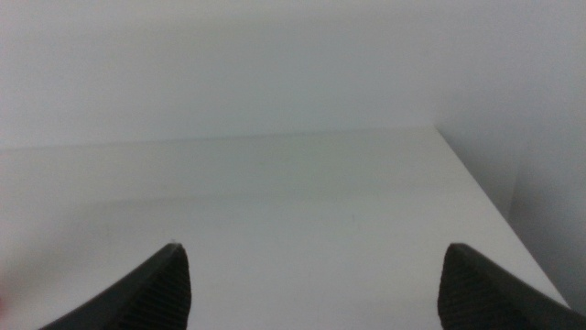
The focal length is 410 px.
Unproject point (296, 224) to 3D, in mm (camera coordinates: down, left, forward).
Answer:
(61, -10, 445)

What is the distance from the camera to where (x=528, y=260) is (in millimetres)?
375

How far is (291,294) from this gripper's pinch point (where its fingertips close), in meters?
0.247

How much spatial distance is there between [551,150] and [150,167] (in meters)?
0.573

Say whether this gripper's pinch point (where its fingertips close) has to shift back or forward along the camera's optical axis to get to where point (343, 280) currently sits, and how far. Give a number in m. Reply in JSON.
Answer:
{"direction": "forward", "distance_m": 0.247}

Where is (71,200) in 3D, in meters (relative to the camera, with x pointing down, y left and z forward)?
(0.042, 0.270, 0.523)

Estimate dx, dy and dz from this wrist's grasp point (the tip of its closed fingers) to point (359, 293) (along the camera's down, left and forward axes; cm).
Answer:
(7.5, -5.4, 23.2)

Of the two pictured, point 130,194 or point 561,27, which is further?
point 561,27

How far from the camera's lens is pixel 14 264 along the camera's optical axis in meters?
0.416

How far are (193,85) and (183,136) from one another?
0.282 feet

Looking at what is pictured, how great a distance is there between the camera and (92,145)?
0.663 m

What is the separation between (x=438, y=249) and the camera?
0.395 m

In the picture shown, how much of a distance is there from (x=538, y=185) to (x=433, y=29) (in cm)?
28.5

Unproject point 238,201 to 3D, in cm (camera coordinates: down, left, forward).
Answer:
(4.1, 5.8, 49.2)

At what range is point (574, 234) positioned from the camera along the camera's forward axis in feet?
1.838

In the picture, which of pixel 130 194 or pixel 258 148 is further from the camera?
pixel 258 148

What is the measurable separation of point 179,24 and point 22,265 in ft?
1.161

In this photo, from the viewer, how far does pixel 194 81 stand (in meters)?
0.610

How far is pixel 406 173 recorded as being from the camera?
0.526 metres

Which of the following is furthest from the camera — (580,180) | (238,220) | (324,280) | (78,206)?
(580,180)

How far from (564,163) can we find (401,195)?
268 millimetres

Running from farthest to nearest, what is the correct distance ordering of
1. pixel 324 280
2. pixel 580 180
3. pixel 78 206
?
pixel 580 180, pixel 78 206, pixel 324 280

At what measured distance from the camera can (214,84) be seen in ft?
2.013

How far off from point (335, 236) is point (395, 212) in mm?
78

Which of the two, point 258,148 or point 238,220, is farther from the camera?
point 258,148

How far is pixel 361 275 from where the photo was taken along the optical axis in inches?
14.56

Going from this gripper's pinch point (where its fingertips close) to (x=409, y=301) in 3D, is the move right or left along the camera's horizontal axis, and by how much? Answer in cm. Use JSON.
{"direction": "right", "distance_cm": 9.3}
